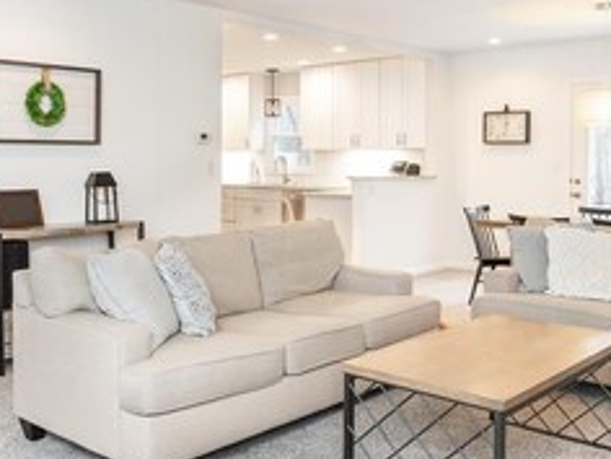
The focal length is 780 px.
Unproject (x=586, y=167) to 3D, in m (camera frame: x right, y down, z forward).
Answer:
(2.75, -0.64, 8.30)

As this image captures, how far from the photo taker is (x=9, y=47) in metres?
4.72

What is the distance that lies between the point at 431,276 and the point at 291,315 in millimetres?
4910

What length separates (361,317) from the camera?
395 centimetres

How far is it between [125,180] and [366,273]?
1.94 m

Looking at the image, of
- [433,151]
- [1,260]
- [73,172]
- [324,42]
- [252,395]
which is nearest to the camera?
[252,395]

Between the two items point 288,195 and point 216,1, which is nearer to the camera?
point 216,1

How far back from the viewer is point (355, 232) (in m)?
9.22

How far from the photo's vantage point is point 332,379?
12.1 feet

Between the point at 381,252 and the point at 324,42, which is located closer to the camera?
the point at 324,42

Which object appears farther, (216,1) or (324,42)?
(324,42)

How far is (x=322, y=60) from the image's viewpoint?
908 centimetres

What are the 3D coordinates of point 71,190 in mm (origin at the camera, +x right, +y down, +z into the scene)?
(-1619, -268, 5173)

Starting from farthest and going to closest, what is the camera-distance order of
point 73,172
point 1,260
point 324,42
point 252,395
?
1. point 324,42
2. point 73,172
3. point 1,260
4. point 252,395

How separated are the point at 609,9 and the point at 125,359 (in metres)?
5.18

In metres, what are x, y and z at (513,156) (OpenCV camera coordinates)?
(2.17, -0.80, 8.77)

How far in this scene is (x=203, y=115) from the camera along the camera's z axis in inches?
238

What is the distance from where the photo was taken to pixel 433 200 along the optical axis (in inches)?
352

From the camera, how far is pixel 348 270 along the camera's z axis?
4760 mm

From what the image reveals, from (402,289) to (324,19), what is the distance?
3.08 metres

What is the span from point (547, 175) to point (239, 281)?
5363 millimetres

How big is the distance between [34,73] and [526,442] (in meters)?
3.55

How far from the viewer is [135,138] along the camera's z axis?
556cm
